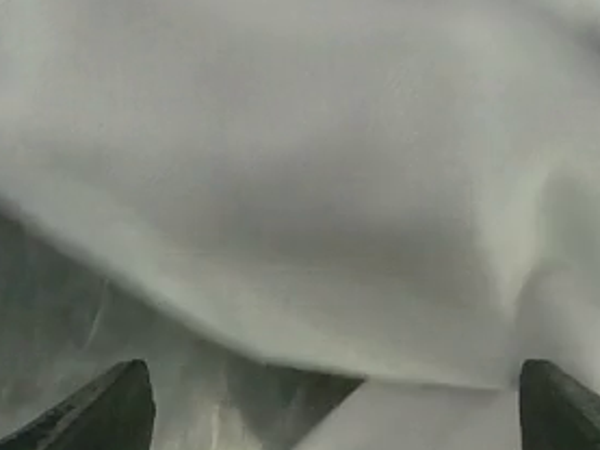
Q1. Quick one: the spot at pixel (29, 111) nearer the lens than the spot at pixel (176, 338)? (Y/N)
A1. Y

Q2. Give the depth of the spot at pixel (468, 366) relative to the camera. Use a full sentence.
A2. In this image, the depth of the spot at pixel (468, 366) is roughly 153 millimetres.

Q3. Is it the spot at pixel (414, 184) or the spot at pixel (557, 444) that's farther from the camera? Use a full sentence.
A3. Measured from the camera, the farther of the spot at pixel (414, 184) and the spot at pixel (557, 444) is the spot at pixel (414, 184).

Q4. Guess how far the spot at pixel (505, 435) is from the lens. Use a full sentence.
A4. Relative to the camera, the spot at pixel (505, 435) sits at a depth of 154 millimetres.

Q5. Guess how far the spot at pixel (468, 29) is from the lens. Use a full sentence.
A5. From where the picture was taken, the spot at pixel (468, 29) is about 141 millimetres away.

Q6. Calculate the distance from the spot at pixel (468, 29) to the spot at pixel (414, 184). Reply in plain English.
A6. Straight-line distance, the spot at pixel (468, 29) to the spot at pixel (414, 184): 27 millimetres.

